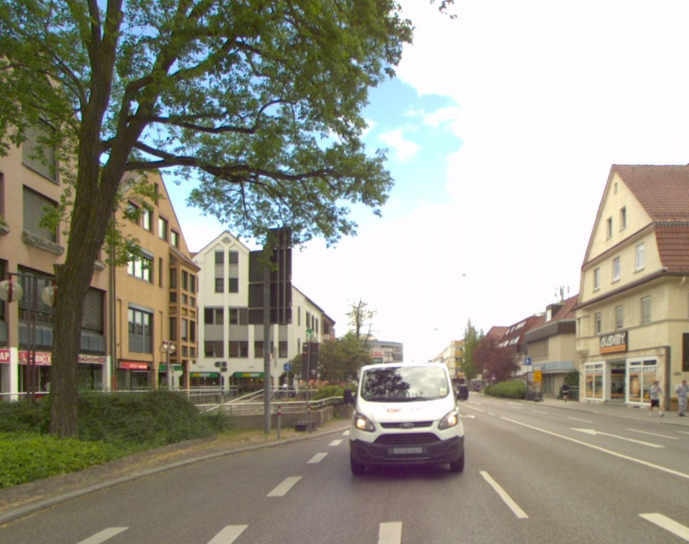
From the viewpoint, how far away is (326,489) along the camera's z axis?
7.66m

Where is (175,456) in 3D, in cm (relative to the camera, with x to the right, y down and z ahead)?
(-364, 401, 1077)

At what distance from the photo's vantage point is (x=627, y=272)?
97.1 ft

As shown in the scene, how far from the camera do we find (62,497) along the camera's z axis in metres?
7.26

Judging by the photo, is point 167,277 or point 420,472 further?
point 167,277

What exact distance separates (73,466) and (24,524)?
221 centimetres

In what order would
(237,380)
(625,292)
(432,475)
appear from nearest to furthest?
(432,475) < (625,292) < (237,380)

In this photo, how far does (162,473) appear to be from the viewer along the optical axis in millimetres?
9110

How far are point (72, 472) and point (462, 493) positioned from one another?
6229mm

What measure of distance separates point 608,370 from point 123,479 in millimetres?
31221

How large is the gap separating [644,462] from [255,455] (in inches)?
342

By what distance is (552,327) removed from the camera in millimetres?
52926

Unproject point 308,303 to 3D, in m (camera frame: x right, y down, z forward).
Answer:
(-3.47, 3.50, 53.52)

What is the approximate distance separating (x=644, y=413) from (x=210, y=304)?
41648mm

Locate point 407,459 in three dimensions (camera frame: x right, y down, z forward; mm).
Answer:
(1009, 2930, 7439)

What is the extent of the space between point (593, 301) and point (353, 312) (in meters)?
42.2

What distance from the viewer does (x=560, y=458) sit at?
31.1ft

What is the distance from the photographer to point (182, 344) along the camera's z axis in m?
34.5

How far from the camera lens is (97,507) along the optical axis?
695 centimetres

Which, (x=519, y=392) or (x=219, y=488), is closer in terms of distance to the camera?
(x=219, y=488)

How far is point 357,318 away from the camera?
231 feet

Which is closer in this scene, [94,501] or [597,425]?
[94,501]

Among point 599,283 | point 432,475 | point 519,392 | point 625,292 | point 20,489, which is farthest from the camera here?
point 519,392
